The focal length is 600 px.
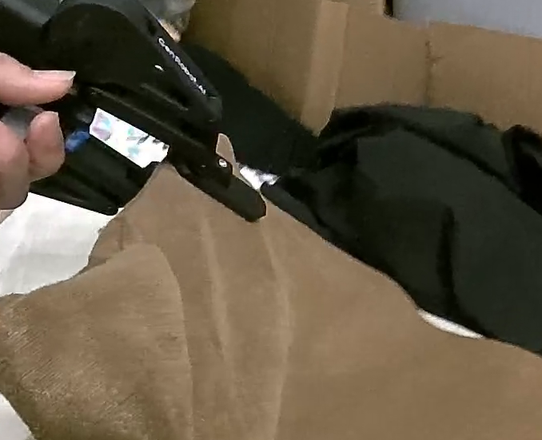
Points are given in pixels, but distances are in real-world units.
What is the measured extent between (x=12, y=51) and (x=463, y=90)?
16.47 inches

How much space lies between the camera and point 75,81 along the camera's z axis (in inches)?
9.28

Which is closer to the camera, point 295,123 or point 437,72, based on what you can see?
point 437,72

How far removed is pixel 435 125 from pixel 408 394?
23.5cm

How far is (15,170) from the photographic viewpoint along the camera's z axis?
8.03 inches

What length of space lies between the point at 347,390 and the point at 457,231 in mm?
154

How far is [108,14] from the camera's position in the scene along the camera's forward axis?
0.216 metres

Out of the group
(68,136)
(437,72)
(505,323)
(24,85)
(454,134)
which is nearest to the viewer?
(24,85)

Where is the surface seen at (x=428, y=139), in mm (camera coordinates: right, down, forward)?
(129, -69, 472)

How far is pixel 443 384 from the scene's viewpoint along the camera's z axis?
33.7 cm

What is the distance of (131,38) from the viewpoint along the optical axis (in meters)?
0.225

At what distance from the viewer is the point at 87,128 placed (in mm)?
256

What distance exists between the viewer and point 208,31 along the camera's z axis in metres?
0.746

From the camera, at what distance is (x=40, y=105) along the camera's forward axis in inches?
8.93

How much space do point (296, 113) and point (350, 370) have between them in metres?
0.389

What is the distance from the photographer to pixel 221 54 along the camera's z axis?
74.8 cm

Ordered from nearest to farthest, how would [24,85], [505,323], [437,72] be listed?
1. [24,85]
2. [505,323]
3. [437,72]

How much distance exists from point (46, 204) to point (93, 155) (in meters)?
0.241

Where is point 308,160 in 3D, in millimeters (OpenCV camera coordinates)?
(35, -56, 556)

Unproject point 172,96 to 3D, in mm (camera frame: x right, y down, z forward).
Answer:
(-41, -54, 251)

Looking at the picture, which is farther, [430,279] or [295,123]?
[295,123]

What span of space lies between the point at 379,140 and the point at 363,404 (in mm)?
220

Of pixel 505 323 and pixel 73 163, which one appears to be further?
pixel 505 323
